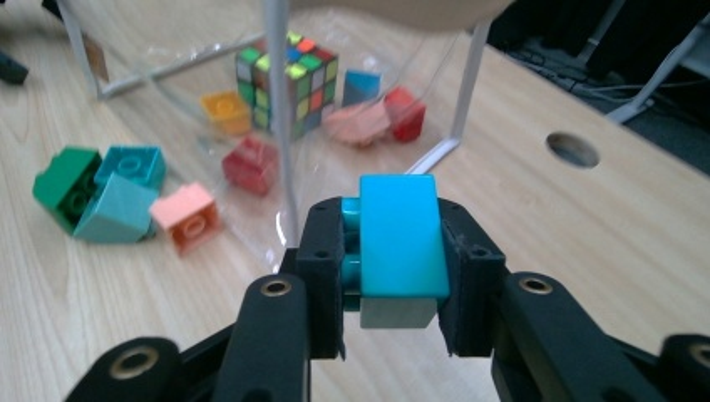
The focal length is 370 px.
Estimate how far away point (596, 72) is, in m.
1.794
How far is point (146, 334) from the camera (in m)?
0.191
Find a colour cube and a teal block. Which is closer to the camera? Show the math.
Colour cube: at (312, 61), depth ≈ 27.2 cm
Teal block: at (114, 221), depth ≈ 20.5 cm
Comparison: 20.5 < 27.2
Closer to the camera: teal block
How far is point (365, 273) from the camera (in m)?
0.083
